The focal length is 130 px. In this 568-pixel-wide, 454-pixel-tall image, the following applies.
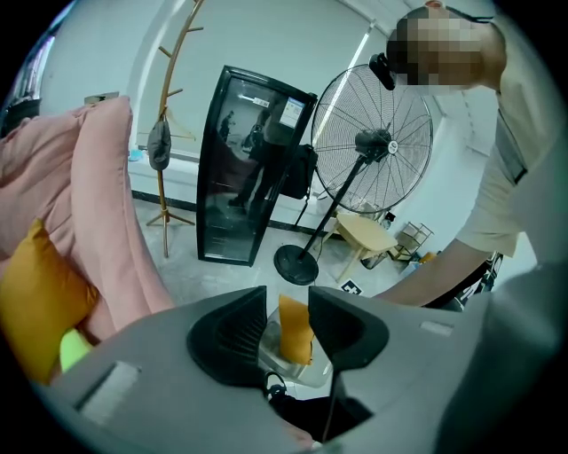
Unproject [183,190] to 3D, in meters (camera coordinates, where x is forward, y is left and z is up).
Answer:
(1.009, 0.923, 0.300)

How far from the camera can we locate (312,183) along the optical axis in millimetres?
1372

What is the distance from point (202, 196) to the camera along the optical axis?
556 mm

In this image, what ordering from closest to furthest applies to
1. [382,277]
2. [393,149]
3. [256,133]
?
[256,133] → [393,149] → [382,277]

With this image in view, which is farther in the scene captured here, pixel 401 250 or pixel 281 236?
pixel 401 250

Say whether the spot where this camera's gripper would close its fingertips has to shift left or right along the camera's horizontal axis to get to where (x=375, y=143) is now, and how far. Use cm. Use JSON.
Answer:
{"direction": "right", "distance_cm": 44.1}

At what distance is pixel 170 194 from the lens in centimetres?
99.5

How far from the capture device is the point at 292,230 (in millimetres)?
1500

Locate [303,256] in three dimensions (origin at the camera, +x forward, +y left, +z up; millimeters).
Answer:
(1069, -138, -272)

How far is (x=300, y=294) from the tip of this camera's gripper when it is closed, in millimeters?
930

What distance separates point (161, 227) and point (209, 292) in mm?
692

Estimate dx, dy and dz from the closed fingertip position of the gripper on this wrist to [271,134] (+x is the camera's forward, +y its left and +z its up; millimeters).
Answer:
(357, 67, 405)

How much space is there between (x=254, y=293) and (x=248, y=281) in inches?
33.94

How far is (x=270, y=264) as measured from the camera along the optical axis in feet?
3.382

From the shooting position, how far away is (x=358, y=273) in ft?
4.392

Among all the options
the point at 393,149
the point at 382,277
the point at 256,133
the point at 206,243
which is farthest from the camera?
the point at 382,277

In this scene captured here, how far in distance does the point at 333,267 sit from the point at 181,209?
1600 mm

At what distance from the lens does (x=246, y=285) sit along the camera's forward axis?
2.676 feet

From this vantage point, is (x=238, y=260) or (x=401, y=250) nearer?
(x=238, y=260)

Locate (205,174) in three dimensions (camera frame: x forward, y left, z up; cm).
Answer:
(50.1, 34.4, 21.1)

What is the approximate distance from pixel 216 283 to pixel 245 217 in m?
0.469

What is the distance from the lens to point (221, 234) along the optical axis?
2.353ft

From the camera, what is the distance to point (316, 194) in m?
1.397

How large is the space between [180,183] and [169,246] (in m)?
0.552

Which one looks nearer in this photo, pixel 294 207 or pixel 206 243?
pixel 206 243

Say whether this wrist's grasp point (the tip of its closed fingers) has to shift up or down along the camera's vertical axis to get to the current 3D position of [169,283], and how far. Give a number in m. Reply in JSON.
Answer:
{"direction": "down", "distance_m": 0.302}

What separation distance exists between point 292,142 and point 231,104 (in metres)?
0.279
